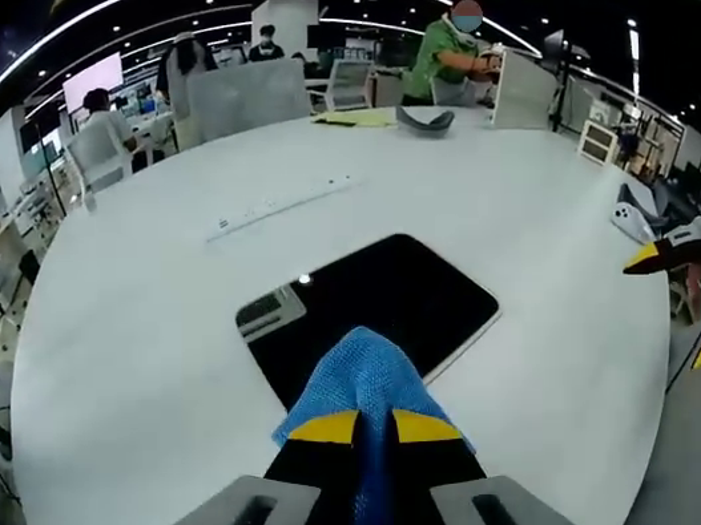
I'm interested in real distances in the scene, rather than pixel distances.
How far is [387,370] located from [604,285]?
391 mm

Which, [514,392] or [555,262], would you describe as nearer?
[514,392]

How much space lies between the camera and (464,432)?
172 millimetres

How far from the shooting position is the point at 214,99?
806mm

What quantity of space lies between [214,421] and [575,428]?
0.31 meters

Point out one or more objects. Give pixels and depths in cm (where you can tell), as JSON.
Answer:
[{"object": "smooth white round table", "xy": [139, 362], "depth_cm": 21.5}, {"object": "mirror", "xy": [373, 315]}, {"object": "nubbly blue cleaning cloth", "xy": [362, 378], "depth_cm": 12.5}]

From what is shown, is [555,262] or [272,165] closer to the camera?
[555,262]

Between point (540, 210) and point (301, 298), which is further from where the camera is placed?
point (540, 210)

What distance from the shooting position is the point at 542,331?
23.8 centimetres

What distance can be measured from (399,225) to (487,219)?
14.6cm

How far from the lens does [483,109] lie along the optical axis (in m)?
1.42

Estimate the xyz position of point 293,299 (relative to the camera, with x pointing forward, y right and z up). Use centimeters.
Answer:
(27.0, -5.6, -3.6)

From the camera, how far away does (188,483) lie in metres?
0.14

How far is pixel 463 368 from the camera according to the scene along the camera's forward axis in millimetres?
214

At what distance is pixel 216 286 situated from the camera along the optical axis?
0.29m

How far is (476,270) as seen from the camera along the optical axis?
0.31 meters

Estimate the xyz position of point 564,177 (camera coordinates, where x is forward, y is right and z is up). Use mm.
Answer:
(609, 605, 264)

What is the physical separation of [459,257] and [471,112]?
4.301 ft
